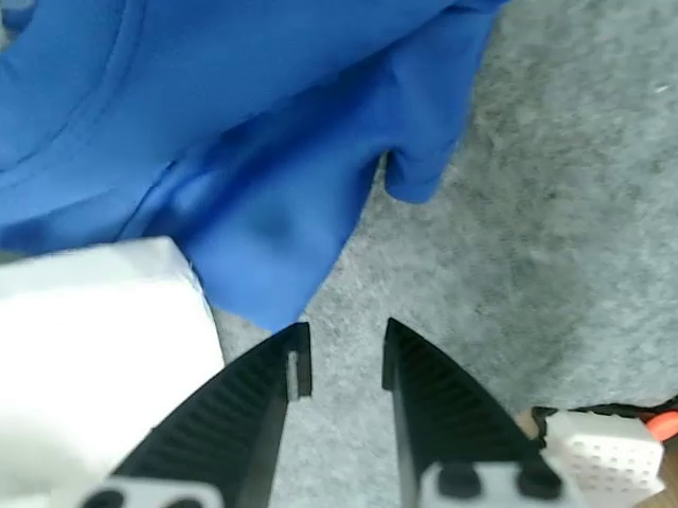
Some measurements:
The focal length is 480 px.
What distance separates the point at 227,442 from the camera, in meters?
0.089
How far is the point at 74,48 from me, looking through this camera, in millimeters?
112
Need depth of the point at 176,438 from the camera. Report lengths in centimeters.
8.9
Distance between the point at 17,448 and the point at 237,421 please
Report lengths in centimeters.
12.7
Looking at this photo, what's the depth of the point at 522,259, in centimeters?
18.2
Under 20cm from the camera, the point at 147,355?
Yes.
